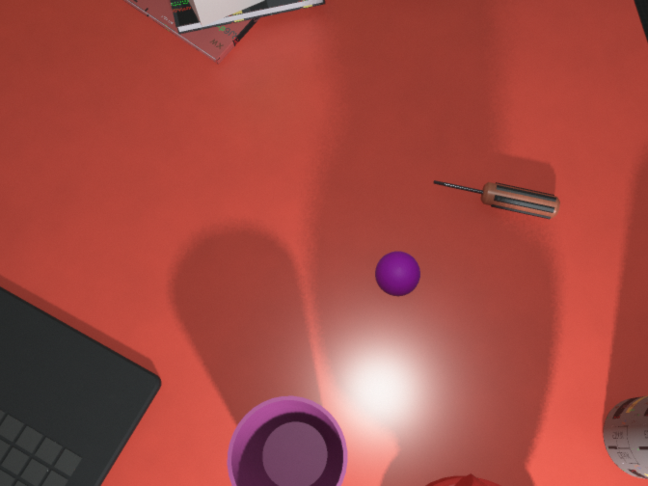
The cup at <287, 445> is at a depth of 56 centimeters.
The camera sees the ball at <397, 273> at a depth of 56 centimeters.
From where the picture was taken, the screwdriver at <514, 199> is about 60 centimeters away.
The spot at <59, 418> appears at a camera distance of 56 centimeters.
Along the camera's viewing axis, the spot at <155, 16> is 67 centimeters out.
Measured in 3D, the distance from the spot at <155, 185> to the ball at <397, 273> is 24 centimeters.
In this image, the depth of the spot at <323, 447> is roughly 56 centimeters.
